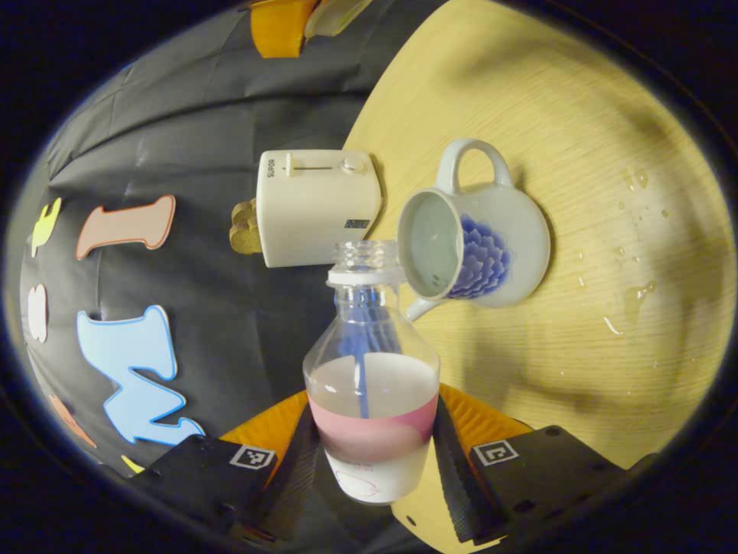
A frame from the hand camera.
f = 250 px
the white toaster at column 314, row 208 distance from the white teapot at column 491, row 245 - 224 millimetres.
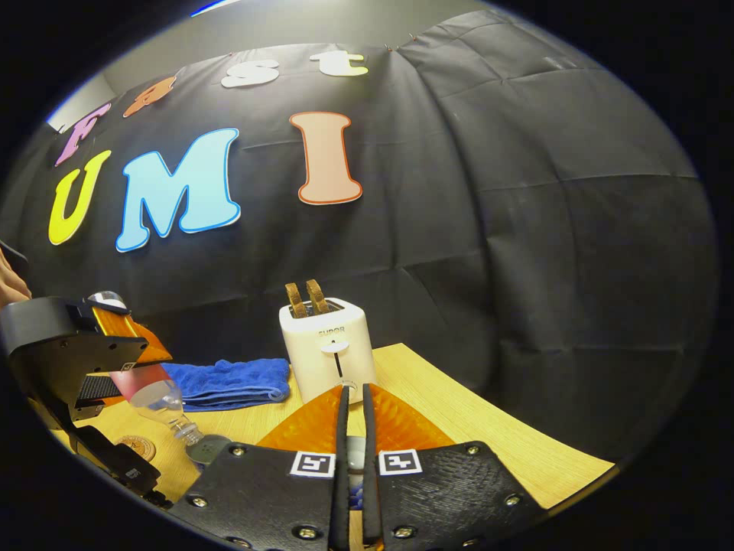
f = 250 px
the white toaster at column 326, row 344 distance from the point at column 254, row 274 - 281 millimetres.
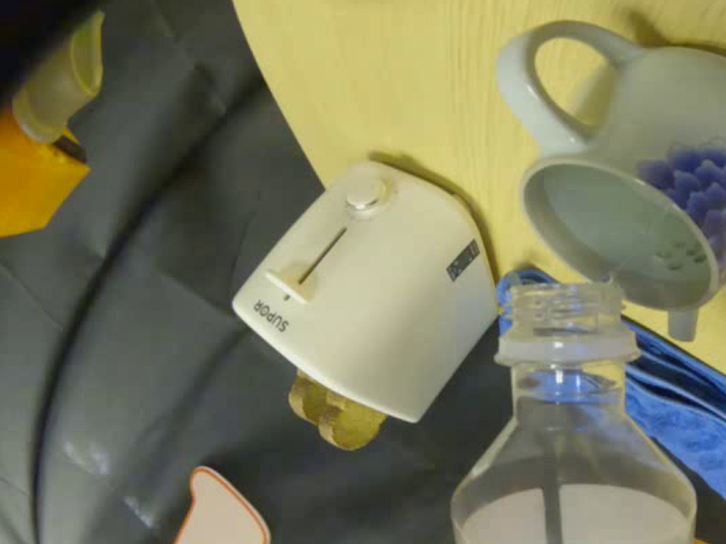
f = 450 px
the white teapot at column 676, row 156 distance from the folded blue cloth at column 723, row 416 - 274 millimetres.
